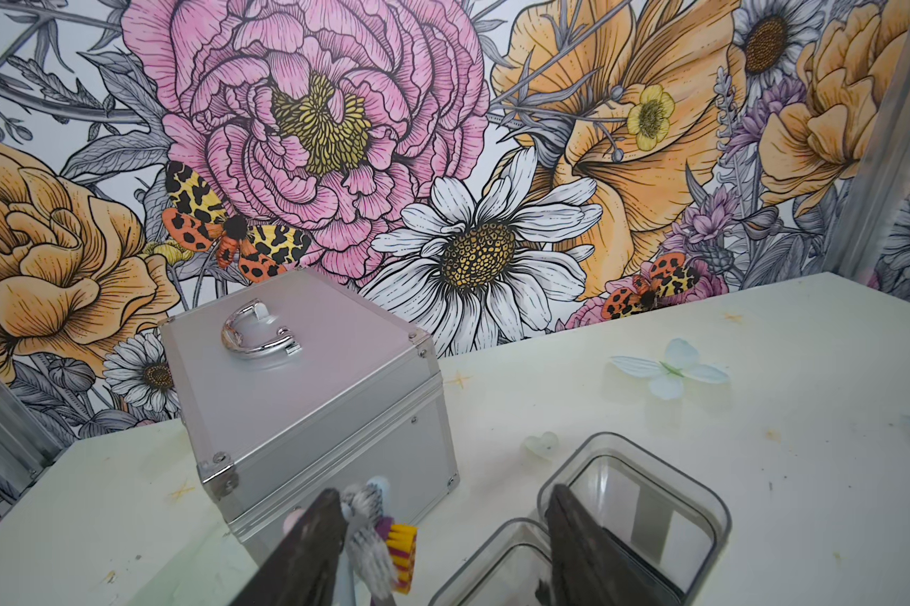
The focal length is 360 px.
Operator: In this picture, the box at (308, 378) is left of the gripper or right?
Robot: left
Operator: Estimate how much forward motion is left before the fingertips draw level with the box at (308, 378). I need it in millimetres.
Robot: 136 millimetres
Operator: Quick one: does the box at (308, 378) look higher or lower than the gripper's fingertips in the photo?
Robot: higher
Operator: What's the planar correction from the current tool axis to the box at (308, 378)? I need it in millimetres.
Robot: 95 millimetres left, 63 millimetres down
